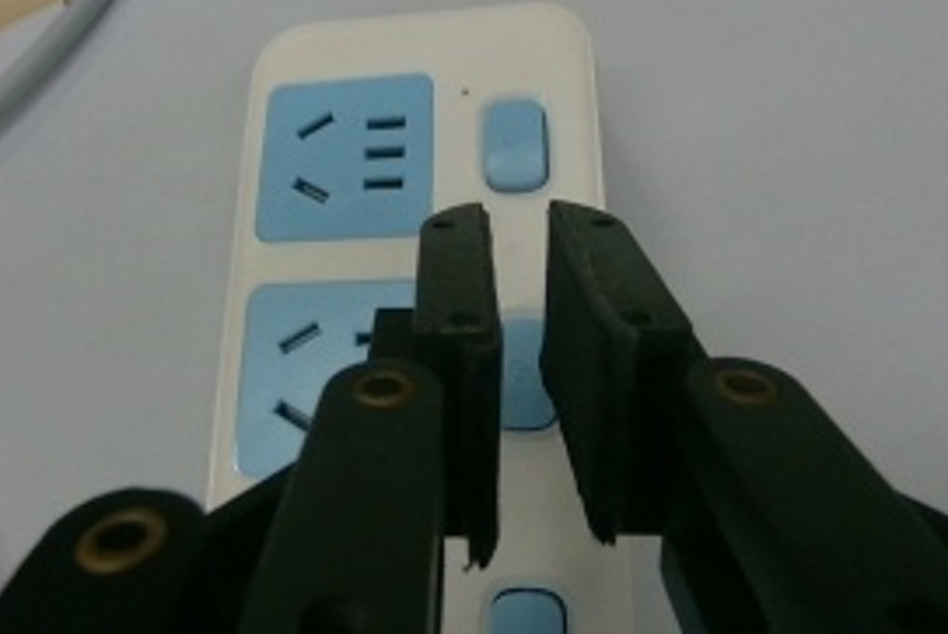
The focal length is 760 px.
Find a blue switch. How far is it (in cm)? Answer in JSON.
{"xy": [512, 131], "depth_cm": 14.2}
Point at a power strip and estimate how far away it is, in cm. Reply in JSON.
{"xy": [421, 113], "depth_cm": 14.7}
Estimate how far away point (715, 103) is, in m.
0.172
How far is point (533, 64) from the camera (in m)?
0.148
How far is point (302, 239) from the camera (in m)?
0.142
